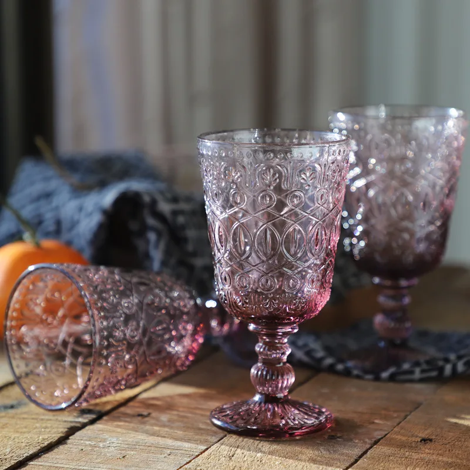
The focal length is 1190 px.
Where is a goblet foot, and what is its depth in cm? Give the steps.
Position in the image: (271, 418)
Edge pixels: (210, 416), (332, 419)
Apparent size = √((332 − 210)² + (419 − 416)²) = 122 px
Real size ≈ 6.7 cm
Distance from the camera = focal length × real size ÷ apparent size = 1190 × 6.7 ÷ 122 = 65.4 cm
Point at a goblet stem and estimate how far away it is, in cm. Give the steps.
Position in the image: (271, 394)
Edge pixels: (270, 437), (274, 325)
Apparent size = √((274 − 270)² + (437 − 325)²) = 112 px
Real size ≈ 6.2 cm
Distance from the camera = focal length × real size ÷ apparent size = 1190 × 6.2 ÷ 112 = 65.9 cm
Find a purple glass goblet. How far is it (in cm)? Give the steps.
Position in the image: (273, 256)
Edge pixels: (271, 437), (273, 129)
Apparent size = √((273 − 271)² + (437 − 129)²) = 308 px
Real size ≈ 16.4 cm
Distance from the camera = focal length × real size ÷ apparent size = 1190 × 16.4 ÷ 308 = 63.4 cm
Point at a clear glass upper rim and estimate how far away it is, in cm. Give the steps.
Position in the image: (315, 138)
Edge pixels: (197, 137), (350, 139)
Apparent size = √((350 − 197)² + (139 − 137)²) = 153 px
Real size ≈ 8.4 cm
Distance from the camera = focal length × real size ÷ apparent size = 1190 × 8.4 ÷ 153 = 65.3 cm
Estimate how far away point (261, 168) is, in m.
0.620
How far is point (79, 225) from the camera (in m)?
0.892
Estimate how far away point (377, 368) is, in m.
0.748
